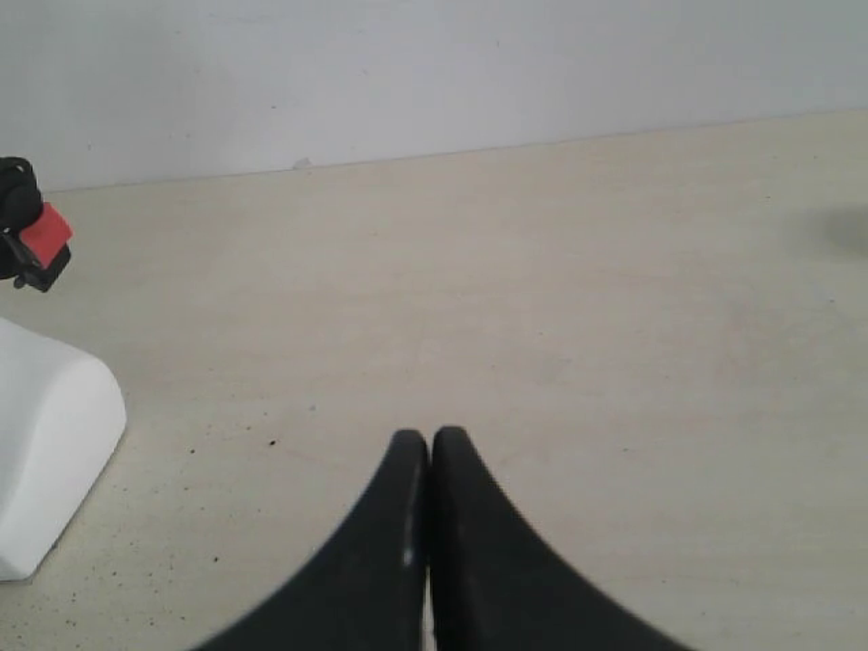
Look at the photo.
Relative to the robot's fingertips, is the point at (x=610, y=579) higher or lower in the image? Lower.
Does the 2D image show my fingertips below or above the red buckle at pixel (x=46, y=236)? Below.
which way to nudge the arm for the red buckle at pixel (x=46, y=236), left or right Left.
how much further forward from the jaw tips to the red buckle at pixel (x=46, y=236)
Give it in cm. 21.1 centimetres.
